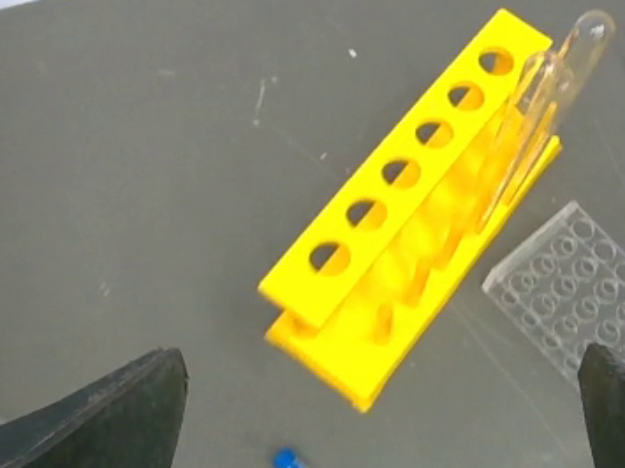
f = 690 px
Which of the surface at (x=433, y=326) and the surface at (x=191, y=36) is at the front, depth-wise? The surface at (x=433, y=326)
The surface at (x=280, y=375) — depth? 42.5 centimetres
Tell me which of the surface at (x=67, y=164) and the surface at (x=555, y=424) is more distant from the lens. The surface at (x=67, y=164)
